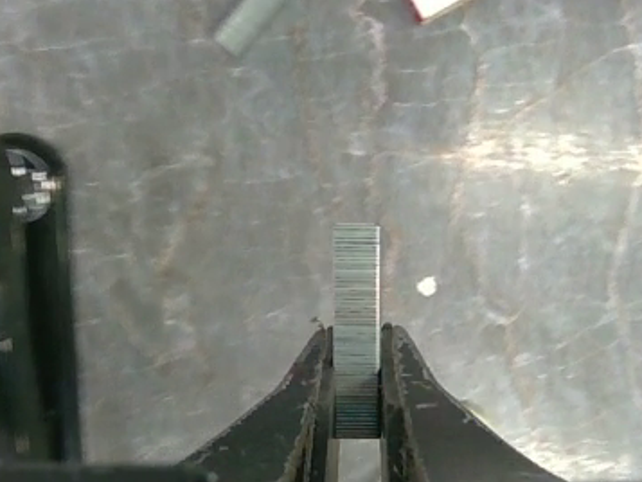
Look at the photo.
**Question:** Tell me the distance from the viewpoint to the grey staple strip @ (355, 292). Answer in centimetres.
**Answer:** Estimated at 11.8 centimetres.

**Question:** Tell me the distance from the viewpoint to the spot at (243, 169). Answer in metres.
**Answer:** Estimated at 0.279 metres.

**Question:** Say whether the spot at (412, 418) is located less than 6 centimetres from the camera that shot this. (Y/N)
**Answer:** N.

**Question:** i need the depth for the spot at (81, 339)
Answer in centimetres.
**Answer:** That's 27.8 centimetres.

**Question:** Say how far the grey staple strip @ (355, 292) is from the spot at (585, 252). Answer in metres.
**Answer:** ~0.193 metres

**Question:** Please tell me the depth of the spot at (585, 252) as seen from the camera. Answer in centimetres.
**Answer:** I'd say 28.1 centimetres.

